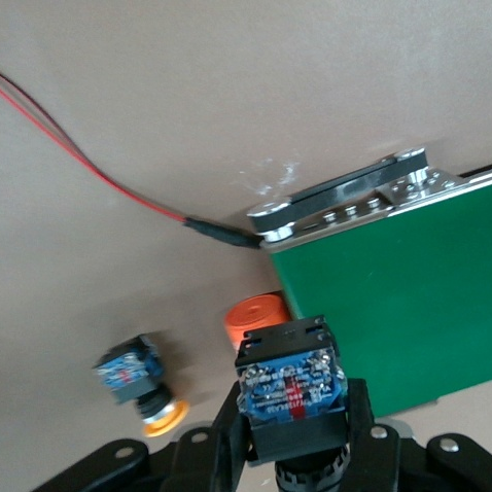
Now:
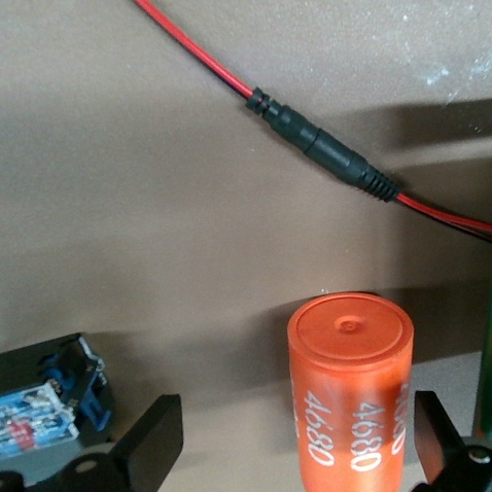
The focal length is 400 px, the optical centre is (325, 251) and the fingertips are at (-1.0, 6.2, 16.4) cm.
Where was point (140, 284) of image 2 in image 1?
[163, 307]
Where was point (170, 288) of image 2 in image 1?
[175, 307]
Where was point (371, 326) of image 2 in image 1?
[261, 308]
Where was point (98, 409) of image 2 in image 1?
[156, 366]
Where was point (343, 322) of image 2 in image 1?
[250, 309]
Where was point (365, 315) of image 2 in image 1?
[261, 304]
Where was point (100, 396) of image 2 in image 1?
[157, 361]
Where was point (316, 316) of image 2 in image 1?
[239, 309]
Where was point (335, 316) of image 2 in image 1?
[247, 307]
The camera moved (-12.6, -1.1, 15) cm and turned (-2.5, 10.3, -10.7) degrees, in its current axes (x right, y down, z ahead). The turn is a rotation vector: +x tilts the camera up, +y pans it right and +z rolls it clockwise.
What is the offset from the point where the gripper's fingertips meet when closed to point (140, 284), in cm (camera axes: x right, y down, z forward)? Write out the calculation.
In image 1: (163, 307)
Lens distortion: small
Without the rotation = (163, 307) rotated by (2.5, -10.3, 10.7) degrees = (66, 253)
Parallax in x = 66 - 140 = -74 px
Pixels from centre = 66 - 325 = -259 px
Depth = (focal length * move right - pixels from centre * move ahead) / parallax = (400 * (-12.6) - (-259) * 15) / (-74) = (-5040 - (-3885)) / (-74) = -1155 / (-74) = 15.6 cm
Right of the camera = (x - centre x) * depth / focal length = (140 - 325) * 15.6 / 400 = -7.2 cm
Down from the camera = (y - centre y) * depth / focal length = (284 - 251) * 15.6 / 400 = 1.3 cm
Offset = (right, down, depth) - fingertips = (-7.2, 1.3, 15.6) - (-1.0, 6.2, 16.4) = (-6.2, -4.9, -0.8) cm
Between the fingers? no
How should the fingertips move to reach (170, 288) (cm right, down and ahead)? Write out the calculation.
In image 1: (175, 307)
Lens distortion: small
Without the rotation = (175, 307) rotated by (2.5, -10.3, 10.7) degrees = (80, 255)
Parallax in x = 80 - 170 = -90 px
Pixels from centre = 80 - 325 = -245 px
Depth = (focal length * move right - pixels from centre * move ahead) / parallax = (400 * (-12.6) - (-245) * 15) / (-90) = (-5040 - (-3675)) / (-90) = -1365 / (-90) = 15.2 cm
Right of the camera = (x - centre x) * depth / focal length = (170 - 325) * 15.2 / 400 = -5.9 cm
Down from the camera = (y - centre y) * depth / focal length = (288 - 251) * 15.2 / 400 = 1.4 cm
Offset = (right, down, depth) - fingertips = (-5.9, 1.4, 15.2) - (-1.0, 6.2, 16.4) = (-4.9, -4.8, -1.2) cm
Between the fingers? no
